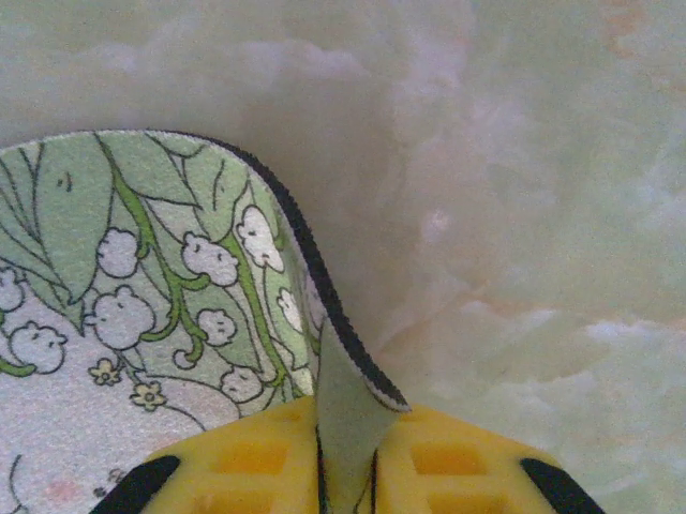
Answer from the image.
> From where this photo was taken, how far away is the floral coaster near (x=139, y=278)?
8.5 cm
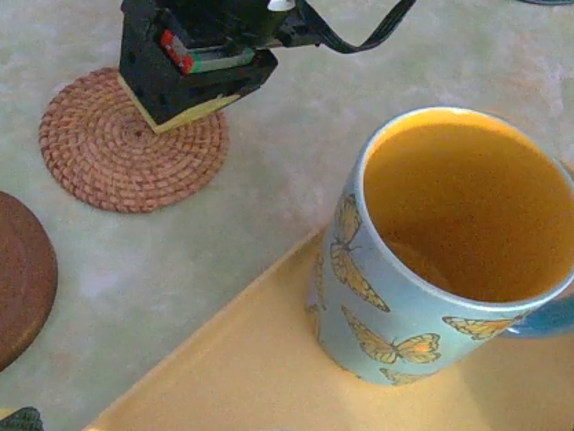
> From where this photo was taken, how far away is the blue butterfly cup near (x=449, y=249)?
27.7 cm
